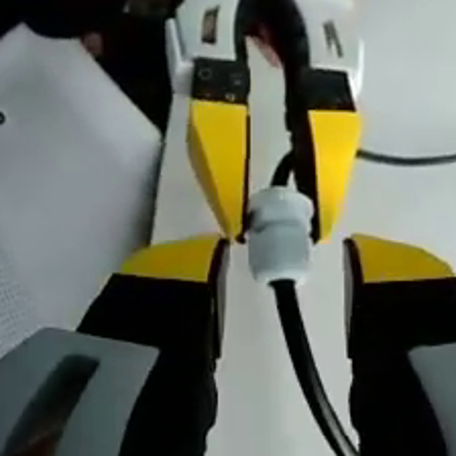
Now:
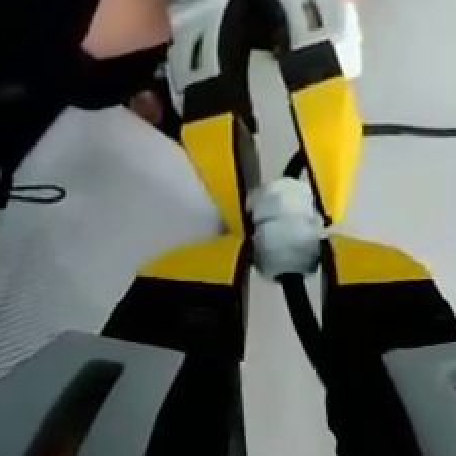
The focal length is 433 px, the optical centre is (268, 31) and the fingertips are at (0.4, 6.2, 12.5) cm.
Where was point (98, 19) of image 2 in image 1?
out of view
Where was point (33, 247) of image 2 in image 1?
out of view
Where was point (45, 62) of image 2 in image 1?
out of view
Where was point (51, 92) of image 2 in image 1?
[8, 6]
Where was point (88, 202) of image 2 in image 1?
[25, 134]
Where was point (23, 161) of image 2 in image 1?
out of view
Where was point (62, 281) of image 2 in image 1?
out of view
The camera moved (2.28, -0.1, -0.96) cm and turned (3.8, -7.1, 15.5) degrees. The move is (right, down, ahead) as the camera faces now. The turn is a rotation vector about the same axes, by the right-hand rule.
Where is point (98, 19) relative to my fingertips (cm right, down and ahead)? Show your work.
Same point in image 1: out of view, so can't triangulate
Estimated depth ≈ 31.7 cm
Right of the camera ≈ -13.1 cm
Down from the camera ≈ -0.9 cm
Offset = (right, down, depth) - fingertips = (-13.1, -0.9, 31.7) - (0.4, 6.2, 12.5) = (-13.5, -7.1, 19.2) cm
Between the fingers? no
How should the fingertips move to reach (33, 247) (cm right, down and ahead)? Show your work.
Same point in image 1: out of view, so can't triangulate
Estimated depth ≈ 24.5 cm
Right of the camera ≈ -16.6 cm
Down from the camera ≈ 15.3 cm
Offset = (right, down, depth) - fingertips = (-16.6, 15.3, 24.5) - (0.4, 6.2, 12.5) = (-17.0, 9.1, 12.0) cm
Between the fingers? no
